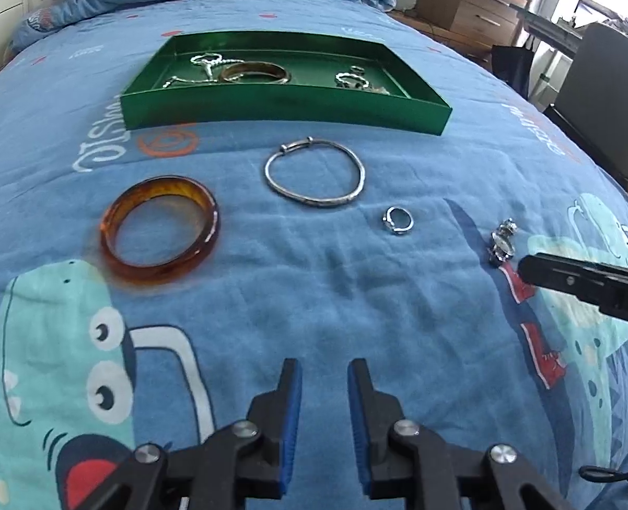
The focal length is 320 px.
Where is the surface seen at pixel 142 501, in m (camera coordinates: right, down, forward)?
(-0.038, 0.051, 0.046)

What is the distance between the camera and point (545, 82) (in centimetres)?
135.1

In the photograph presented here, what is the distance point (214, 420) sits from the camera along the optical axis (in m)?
0.127

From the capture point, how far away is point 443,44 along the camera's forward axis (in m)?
1.375

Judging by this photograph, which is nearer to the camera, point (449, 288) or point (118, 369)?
point (118, 369)

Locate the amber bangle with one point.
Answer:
(160,228)

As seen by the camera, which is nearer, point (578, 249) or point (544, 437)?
point (544, 437)

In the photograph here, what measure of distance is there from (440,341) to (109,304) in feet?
0.599

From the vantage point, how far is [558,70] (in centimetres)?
125.8

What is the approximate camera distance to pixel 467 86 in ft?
1.482

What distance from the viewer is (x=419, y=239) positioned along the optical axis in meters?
0.200

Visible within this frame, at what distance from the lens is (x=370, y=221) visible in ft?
0.667

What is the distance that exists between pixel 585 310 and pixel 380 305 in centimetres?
19.7

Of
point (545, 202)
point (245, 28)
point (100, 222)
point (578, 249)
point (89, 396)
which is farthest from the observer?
point (245, 28)

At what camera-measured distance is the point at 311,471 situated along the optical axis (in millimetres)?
119

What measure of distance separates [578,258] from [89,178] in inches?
16.74

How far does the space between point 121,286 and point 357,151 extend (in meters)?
0.192

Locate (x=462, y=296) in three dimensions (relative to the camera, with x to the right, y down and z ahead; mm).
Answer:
(90, 24, 179)
